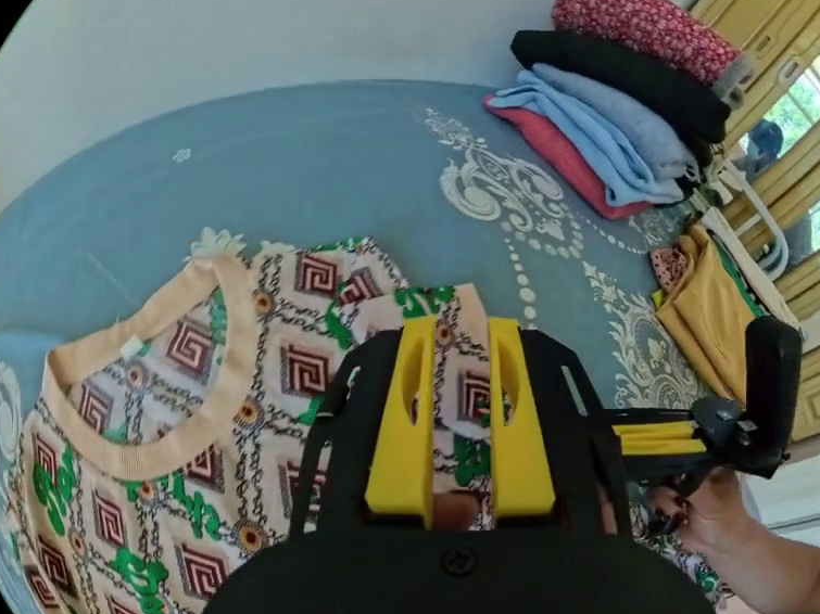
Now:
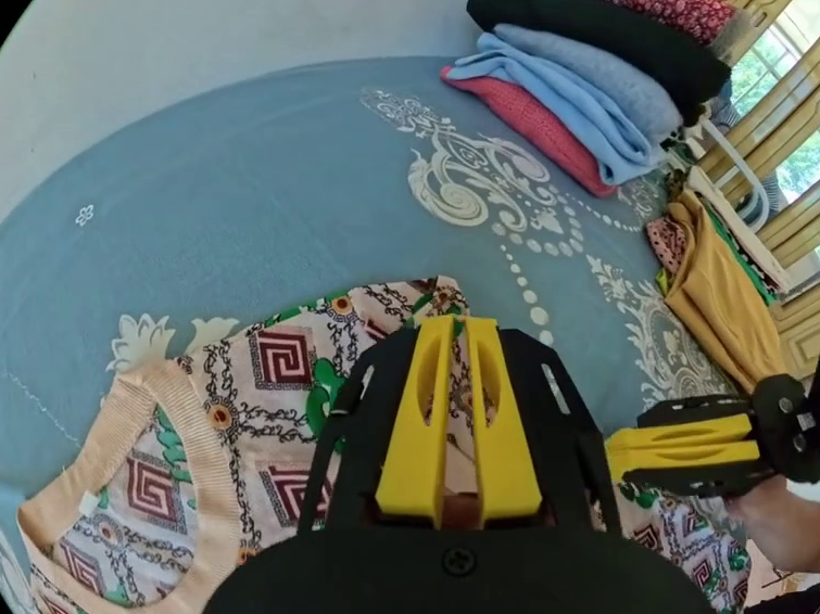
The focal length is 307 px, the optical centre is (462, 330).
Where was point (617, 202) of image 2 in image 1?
[626, 227]
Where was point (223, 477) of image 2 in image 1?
[251, 343]
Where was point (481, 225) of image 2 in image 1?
[493, 221]
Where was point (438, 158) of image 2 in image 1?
[467, 167]
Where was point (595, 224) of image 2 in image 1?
[598, 240]
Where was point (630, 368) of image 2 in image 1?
[606, 357]
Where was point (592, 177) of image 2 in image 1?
[600, 199]
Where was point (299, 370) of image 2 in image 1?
[327, 285]
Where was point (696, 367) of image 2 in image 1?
[681, 379]
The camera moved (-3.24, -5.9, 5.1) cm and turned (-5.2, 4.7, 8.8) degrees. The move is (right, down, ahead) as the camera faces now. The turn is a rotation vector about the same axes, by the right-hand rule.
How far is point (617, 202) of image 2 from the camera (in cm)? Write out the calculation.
Same point in image 1: (626, 227)
Lens distortion: too large to triangulate
Depth by eye ~ 44.1 cm
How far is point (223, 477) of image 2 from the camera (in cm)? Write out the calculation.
Same point in image 1: (251, 343)
Lens distortion: too large to triangulate
Depth by eye ~ 11.7 cm
